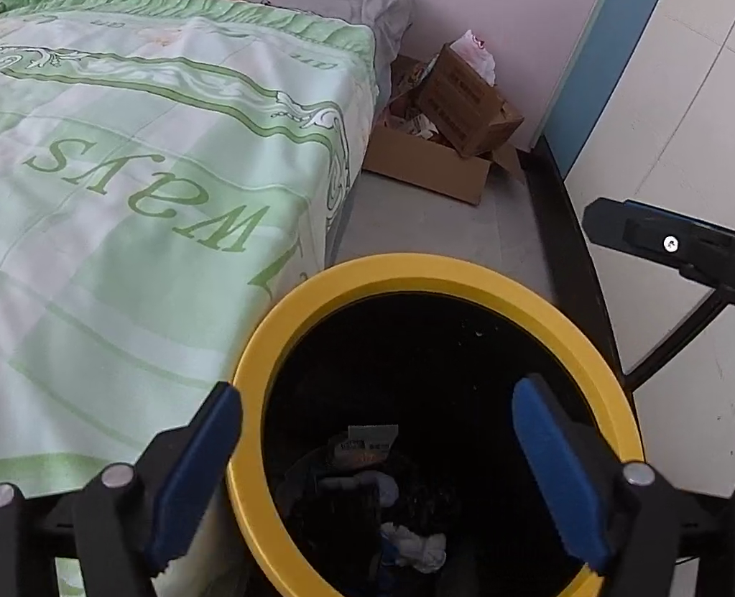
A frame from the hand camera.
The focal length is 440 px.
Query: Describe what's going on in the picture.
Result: A gripper with blue-padded fingers is over an open yellow-rimmed bin beside a bed, with cardboard boxes on the floor behind.
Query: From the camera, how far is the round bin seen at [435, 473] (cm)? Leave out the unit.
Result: 44.3
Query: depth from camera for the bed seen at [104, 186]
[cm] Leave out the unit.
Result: 28.4
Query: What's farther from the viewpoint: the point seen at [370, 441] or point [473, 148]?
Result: point [473, 148]
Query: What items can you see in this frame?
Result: A bed with a green and white cover, a round bin with some trash in it, cardboard boxes on the floor, and black gripper parts with blue pads.
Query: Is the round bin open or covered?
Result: It's open, with no lid on it.
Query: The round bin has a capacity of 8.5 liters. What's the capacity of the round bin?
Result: The round bin holds 8.5 liters.
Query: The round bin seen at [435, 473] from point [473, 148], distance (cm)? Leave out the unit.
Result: 110.9
